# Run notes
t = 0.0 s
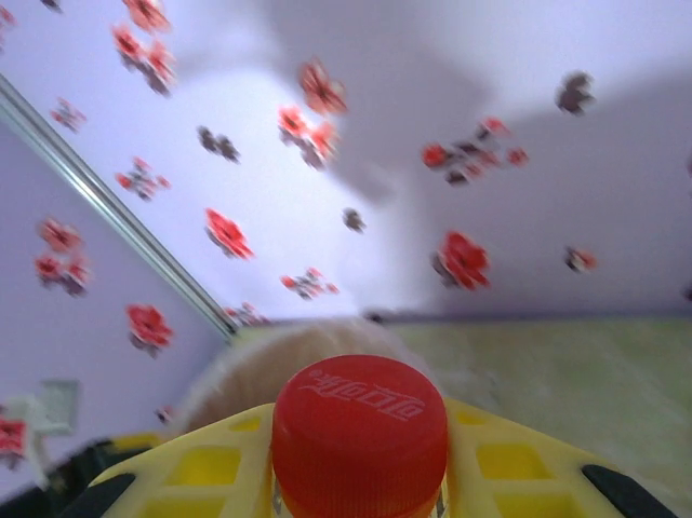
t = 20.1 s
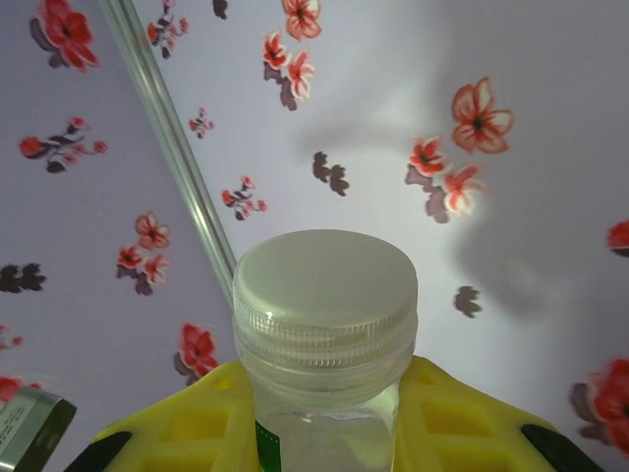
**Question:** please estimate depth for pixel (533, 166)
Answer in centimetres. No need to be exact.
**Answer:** 34 centimetres

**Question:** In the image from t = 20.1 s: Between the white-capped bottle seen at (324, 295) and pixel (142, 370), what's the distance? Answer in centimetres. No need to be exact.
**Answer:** 69 centimetres

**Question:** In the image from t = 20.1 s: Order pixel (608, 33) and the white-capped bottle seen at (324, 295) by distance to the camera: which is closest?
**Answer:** the white-capped bottle seen at (324, 295)

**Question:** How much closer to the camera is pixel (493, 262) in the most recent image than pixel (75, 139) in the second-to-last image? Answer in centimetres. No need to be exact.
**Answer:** 32 centimetres

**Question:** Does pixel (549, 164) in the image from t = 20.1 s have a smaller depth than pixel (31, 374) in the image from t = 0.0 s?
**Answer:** yep

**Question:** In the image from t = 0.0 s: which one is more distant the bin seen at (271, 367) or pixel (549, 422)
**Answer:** pixel (549, 422)

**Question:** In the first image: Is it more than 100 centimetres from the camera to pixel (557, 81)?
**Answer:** nope

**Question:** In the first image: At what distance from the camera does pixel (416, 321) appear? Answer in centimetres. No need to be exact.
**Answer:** 76 centimetres

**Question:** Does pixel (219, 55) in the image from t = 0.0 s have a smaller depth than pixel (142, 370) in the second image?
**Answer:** yep

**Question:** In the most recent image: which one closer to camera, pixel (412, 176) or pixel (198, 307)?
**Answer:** pixel (412, 176)

